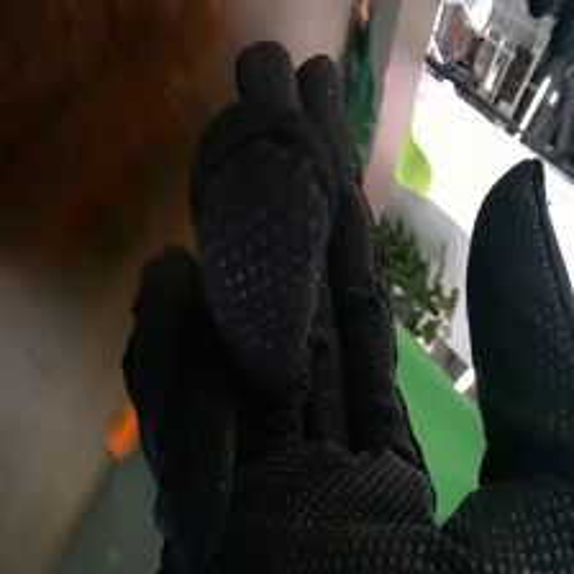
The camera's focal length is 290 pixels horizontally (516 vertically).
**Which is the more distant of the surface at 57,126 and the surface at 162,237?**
surface at 162,237

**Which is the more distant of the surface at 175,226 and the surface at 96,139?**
surface at 175,226

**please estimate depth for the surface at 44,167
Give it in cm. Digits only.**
7.0

